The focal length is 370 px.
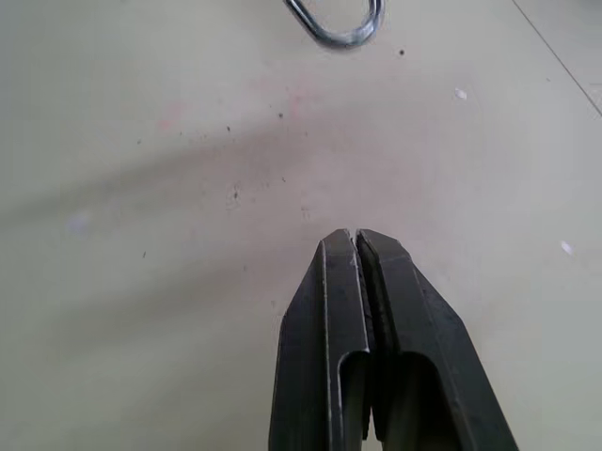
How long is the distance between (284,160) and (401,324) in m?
0.096

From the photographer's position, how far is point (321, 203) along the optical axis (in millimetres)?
141

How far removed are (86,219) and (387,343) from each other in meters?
0.100

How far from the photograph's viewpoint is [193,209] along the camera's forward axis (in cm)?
12.6

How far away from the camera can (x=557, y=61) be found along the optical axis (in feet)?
0.727

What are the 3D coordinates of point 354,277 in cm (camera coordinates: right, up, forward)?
(1.1, -1.0, 7.2)

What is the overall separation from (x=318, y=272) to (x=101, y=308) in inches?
2.71

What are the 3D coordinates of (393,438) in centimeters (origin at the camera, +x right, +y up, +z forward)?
(1.7, -3.6, 6.3)

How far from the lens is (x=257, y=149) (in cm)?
14.3

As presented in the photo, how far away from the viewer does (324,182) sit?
14.5 cm

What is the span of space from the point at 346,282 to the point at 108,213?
0.279ft

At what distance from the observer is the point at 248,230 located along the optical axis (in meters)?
0.129

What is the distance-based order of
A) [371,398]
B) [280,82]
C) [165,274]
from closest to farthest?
[371,398], [165,274], [280,82]

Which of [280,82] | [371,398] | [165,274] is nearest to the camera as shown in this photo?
[371,398]

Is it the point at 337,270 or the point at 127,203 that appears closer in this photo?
the point at 337,270

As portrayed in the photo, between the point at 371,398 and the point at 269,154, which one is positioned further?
the point at 269,154

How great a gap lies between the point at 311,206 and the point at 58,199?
0.084 meters

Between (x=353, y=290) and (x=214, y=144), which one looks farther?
(x=214, y=144)

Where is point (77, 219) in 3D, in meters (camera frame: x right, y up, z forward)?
(-0.068, 0.002, 0.115)

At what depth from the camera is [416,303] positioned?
0.212ft

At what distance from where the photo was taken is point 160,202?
12.4 centimetres

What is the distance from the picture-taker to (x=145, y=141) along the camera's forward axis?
5.14 inches
